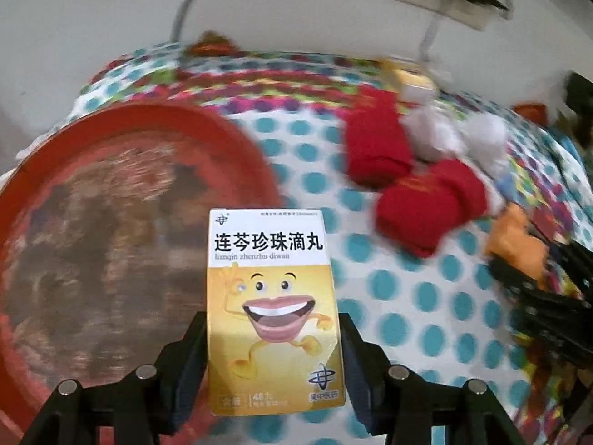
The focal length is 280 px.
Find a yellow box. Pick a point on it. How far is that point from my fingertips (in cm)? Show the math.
Where the fingertips would meet: at (271, 315), depth ≈ 13.1 cm
Yellow box: at (275, 350), depth ≈ 9.7 cm
Ahead = object depth − fingertip depth = 9.7 − 13.1 = -3.4 cm
Right of the fingertips ≈ 0.1 cm
Down from the fingertips ≈ 0.5 cm
Total distance = √(ahead² + right² + down²) = √((-3.4)² + 0.1² + 0.5²) = 3.4 cm
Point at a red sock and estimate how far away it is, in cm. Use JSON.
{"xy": [376, 143], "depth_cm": 20.1}
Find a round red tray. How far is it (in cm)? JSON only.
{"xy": [88, 270], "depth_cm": 19.4}
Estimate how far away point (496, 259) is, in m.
0.18
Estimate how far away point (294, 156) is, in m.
0.24
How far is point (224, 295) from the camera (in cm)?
10.3
